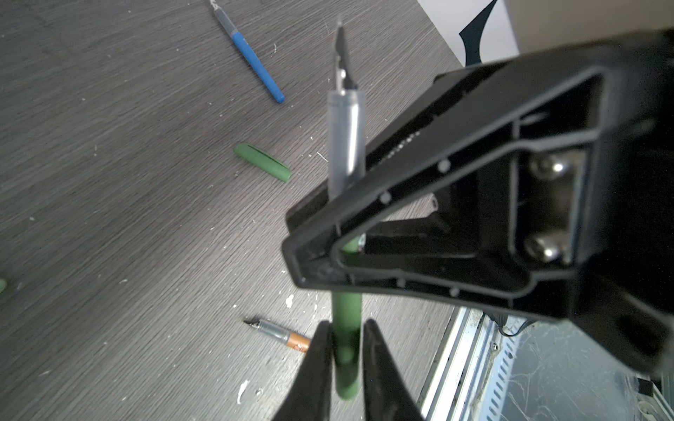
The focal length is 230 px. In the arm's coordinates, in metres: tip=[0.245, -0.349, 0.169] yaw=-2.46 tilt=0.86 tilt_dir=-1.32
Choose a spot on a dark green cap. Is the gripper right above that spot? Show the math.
Dark green cap: at (262, 162)
Spot straight below the gripper: (343, 336)
Gap right in the image ≈ -0.023 m
Gap up in the image ≈ 0.128 m
Image right, in the arm's axes = (cos(yaw), sin(yaw)) = (cos(-2.46), sin(-2.46)) = (-0.777, -0.630)
Image up, in the arm's axes = (-sin(yaw), cos(yaw)) = (0.630, -0.777)
Move = gap right · image right + gap up · image up = -0.023 · (-0.777, -0.630) + 0.128 · (0.630, -0.777) = (0.099, -0.085) m
New position = tip + move = (0.245, -0.349) + (0.099, -0.085) = (0.344, -0.434) m
Length of the move = √(0.099² + (-0.085)²) = 0.130 m
Lined up (within 0.02 m)? 0.130 ≥ 0.02, so no
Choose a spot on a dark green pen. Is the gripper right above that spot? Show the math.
Dark green pen: at (347, 314)
Spot straight below the gripper: (343, 336)
Gap right in the image ≈ -0.008 m
Gap up in the image ≈ 0.011 m
Image right, in the arm's axes = (cos(yaw), sin(yaw)) = (cos(-2.46), sin(-2.46)) = (-0.777, -0.630)
Image up, in the arm's axes = (-sin(yaw), cos(yaw)) = (0.630, -0.777)
Move = gap right · image right + gap up · image up = -0.008 · (-0.777, -0.630) + 0.011 · (0.630, -0.777) = (0.013, -0.004) m
New position = tip + move = (0.245, -0.349) + (0.013, -0.004) = (0.258, -0.353) m
Length of the move = √(0.013² + (-0.004)²) = 0.014 m
Lined up (within 0.02 m)? 0.014 < 0.02, so yes
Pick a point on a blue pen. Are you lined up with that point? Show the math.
Blue pen: at (251, 58)
Spot straight below the gripper: (343, 336)
Gap right in the image ≈ -0.046 m
Gap up in the image ≈ 0.240 m
Image right, in the arm's axes = (cos(yaw), sin(yaw)) = (cos(-2.46), sin(-2.46)) = (-0.777, -0.630)
Image up, in the arm's axes = (-sin(yaw), cos(yaw)) = (0.630, -0.777)
Move = gap right · image right + gap up · image up = -0.046 · (-0.777, -0.630) + 0.240 · (0.630, -0.777) = (0.187, -0.158) m
New position = tip + move = (0.245, -0.349) + (0.187, -0.158) = (0.432, -0.507) m
Length of the move = √(0.187² + (-0.158)²) = 0.245 m
Lined up (within 0.02 m)? 0.245 ≥ 0.02, so no
